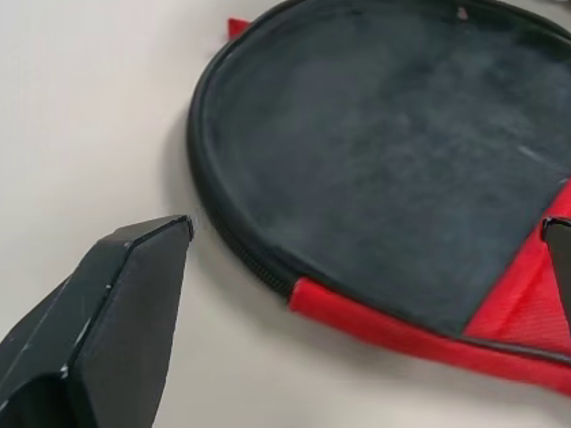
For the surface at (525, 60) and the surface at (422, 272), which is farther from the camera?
The surface at (525, 60)

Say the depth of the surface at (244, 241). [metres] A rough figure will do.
0.19 m

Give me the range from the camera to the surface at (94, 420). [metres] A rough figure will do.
0.06 m

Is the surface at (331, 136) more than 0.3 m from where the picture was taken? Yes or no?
No

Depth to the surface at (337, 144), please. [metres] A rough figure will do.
0.21 m

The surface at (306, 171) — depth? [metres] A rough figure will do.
0.20 m

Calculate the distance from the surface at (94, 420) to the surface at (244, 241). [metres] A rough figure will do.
0.12 m

